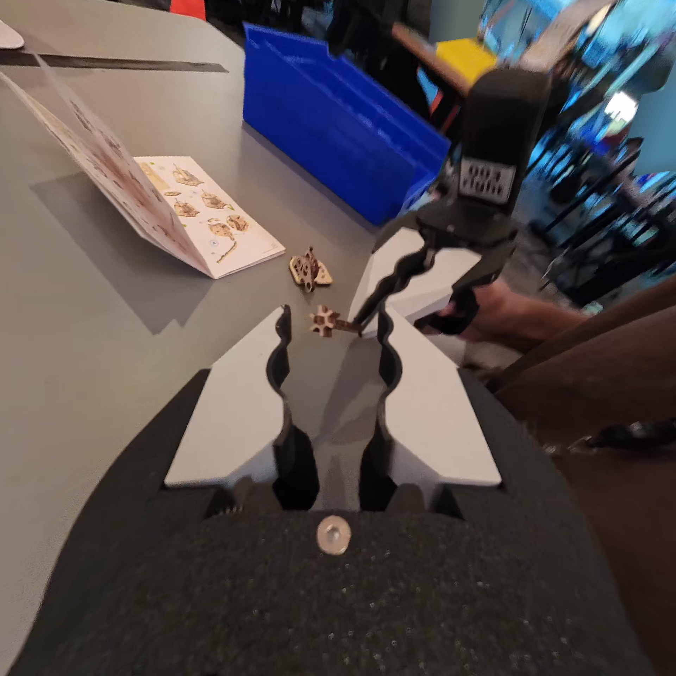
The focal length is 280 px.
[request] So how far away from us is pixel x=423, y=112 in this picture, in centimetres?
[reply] 184.7 centimetres.
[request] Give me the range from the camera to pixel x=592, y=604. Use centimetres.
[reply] 4.5 centimetres.
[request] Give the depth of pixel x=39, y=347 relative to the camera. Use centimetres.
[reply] 17.6 centimetres.
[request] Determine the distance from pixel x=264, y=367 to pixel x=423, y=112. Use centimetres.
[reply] 236.3 centimetres.
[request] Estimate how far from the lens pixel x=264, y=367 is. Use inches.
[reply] 3.7 inches.
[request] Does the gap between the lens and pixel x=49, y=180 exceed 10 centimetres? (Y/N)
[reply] Y.
